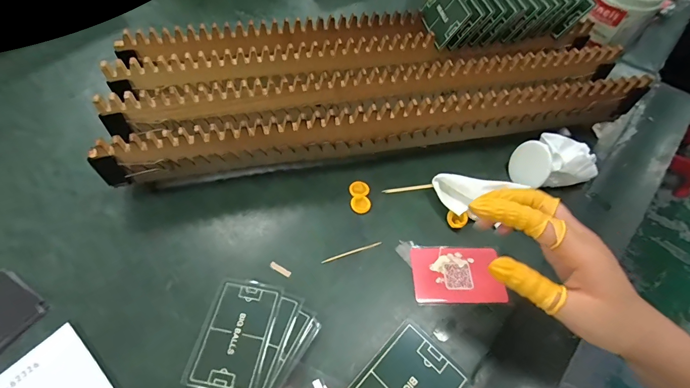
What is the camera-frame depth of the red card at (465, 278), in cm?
33.9
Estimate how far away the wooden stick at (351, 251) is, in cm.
35.0
